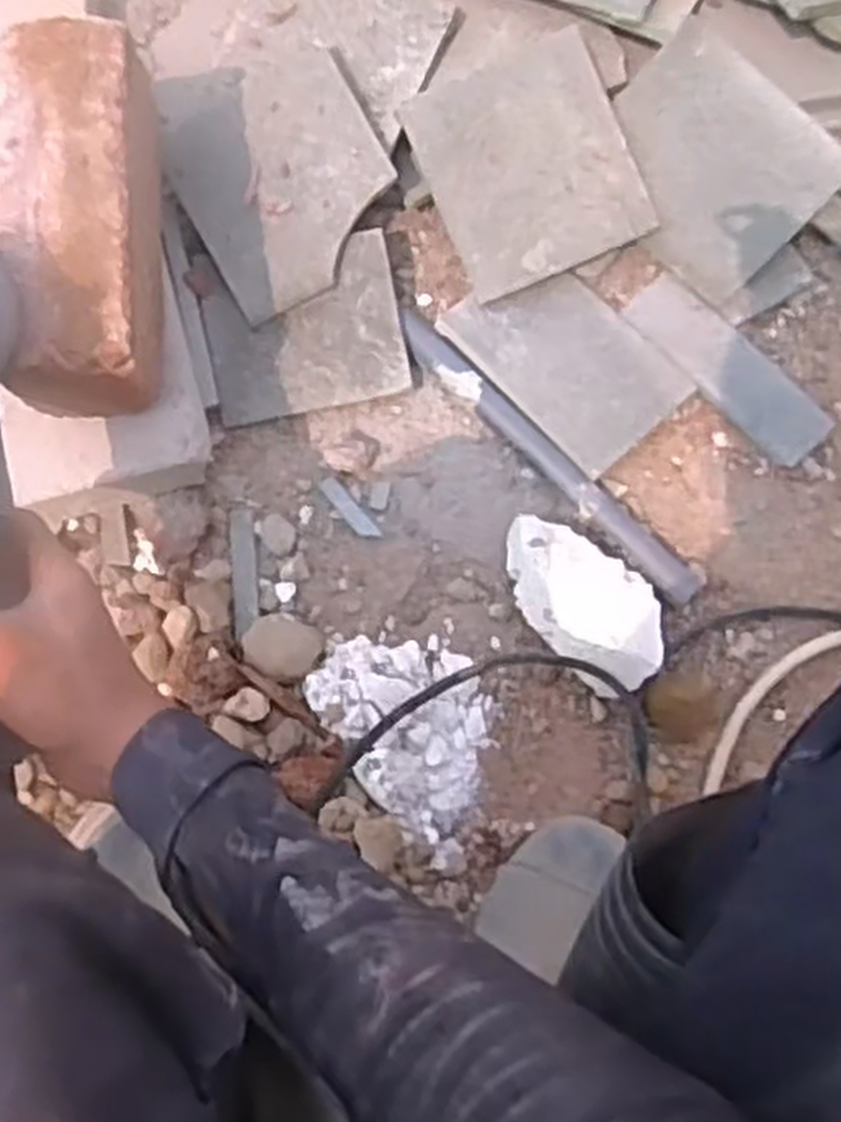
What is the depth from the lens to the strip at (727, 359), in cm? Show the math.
Edge pixels: (643, 288), (812, 453)
True size parallel to the image plane ≈ 16.0 cm
Apparent size = √((812 - 643)² + (453 - 288)²) = 236 px
Focal length ≈ 1030 px
Distance from the camera = focal length × true size / apparent size = 1030 × 16.0 / 236 = 69.8 cm
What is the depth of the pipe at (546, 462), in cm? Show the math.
Edge pixels: (401, 319), (692, 597)
True size parallel to the image plane ≈ 26.5 cm
Apparent size = √((692 - 401)² + (597 - 319)²) = 402 px
Distance from the camera = focal length × true size / apparent size = 1030 × 26.5 / 402 = 67.9 cm
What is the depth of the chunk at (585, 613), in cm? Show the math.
Edge pixels: (505, 551), (664, 657)
True size parallel to the image plane ≈ 11.8 cm
Apparent size = √((664 - 505)² + (657 - 551)²) = 191 px
Distance from the camera = focal length × true size / apparent size = 1030 × 11.8 / 191 = 63.6 cm
